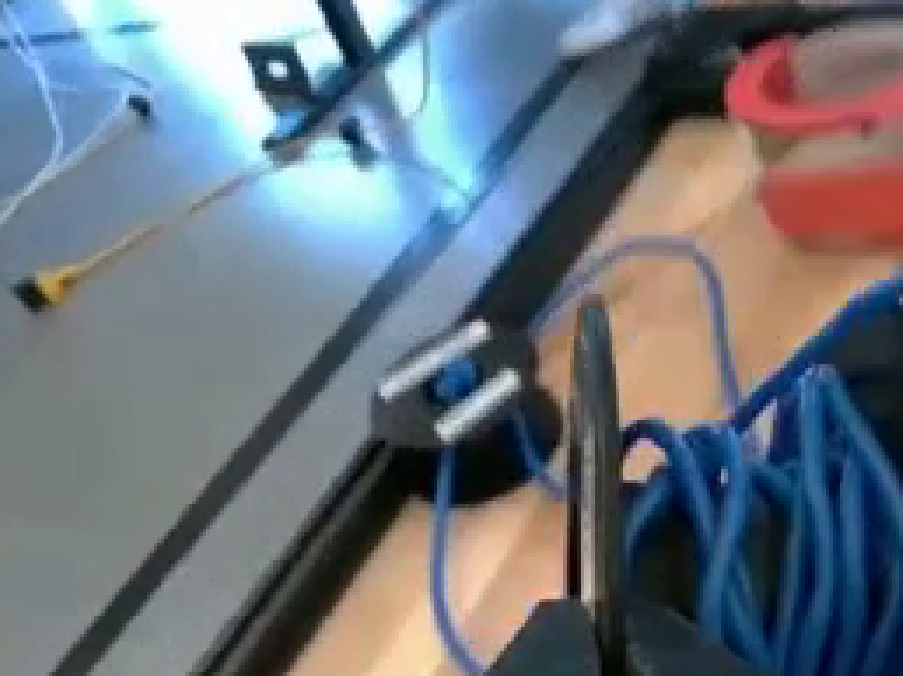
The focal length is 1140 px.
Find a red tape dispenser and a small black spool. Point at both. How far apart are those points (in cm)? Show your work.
Red tape dispenser: pixel (901, 117), depth ≈ 40.7 cm
Small black spool: pixel (411, 425), depth ≈ 42.1 cm
Offset in the image plane ≈ 20.9 cm
Depth offset = 42.1 − 40.7 = 1.4 cm
Straight-line distance = √(offset in the image plane² + depth offset²) = √(20.9² + 1.4²) = 20.9 cm
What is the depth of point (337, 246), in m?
2.52
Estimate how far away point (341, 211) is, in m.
2.64
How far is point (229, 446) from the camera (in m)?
2.09
